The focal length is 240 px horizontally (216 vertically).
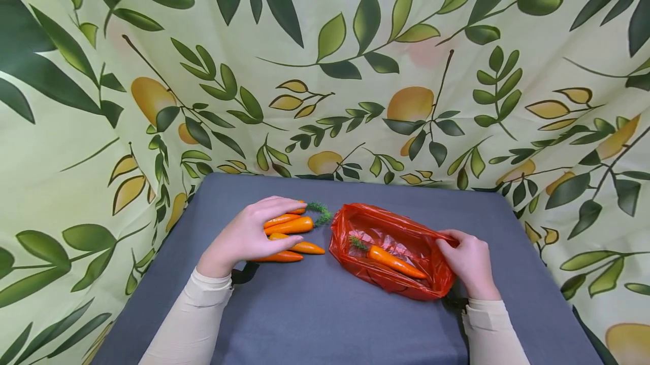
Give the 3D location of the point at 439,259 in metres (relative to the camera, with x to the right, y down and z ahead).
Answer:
(0.267, 0.196, 0.541)

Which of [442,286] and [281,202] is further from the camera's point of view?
[442,286]

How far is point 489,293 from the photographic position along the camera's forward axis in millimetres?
444

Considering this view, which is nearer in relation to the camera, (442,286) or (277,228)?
(442,286)

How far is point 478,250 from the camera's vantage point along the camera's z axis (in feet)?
1.579

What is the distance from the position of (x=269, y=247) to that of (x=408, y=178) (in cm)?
56.0

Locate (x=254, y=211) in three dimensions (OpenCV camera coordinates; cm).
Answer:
(-11.5, 5.4, 39.3)

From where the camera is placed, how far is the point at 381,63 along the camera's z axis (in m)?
0.463

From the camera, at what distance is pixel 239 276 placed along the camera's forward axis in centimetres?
44.5

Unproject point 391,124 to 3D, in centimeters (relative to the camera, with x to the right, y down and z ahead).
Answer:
(17.1, -16.3, 58.8)

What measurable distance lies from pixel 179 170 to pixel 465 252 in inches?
27.61

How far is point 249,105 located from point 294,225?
351 millimetres

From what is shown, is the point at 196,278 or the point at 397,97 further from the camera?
the point at 397,97

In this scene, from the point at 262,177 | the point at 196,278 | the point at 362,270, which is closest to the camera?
the point at 196,278

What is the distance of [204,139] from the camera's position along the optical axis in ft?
2.258

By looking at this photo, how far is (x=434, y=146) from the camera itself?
65.9 cm

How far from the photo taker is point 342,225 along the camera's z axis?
1.887 feet

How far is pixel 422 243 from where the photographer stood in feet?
2.100

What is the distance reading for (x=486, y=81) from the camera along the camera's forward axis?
49.9 cm

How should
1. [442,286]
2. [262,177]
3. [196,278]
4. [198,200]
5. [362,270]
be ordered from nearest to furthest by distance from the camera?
1. [196,278]
2. [442,286]
3. [362,270]
4. [198,200]
5. [262,177]

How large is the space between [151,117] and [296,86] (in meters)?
0.343

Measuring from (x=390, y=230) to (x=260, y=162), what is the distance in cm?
45.5

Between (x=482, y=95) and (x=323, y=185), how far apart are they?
517 mm
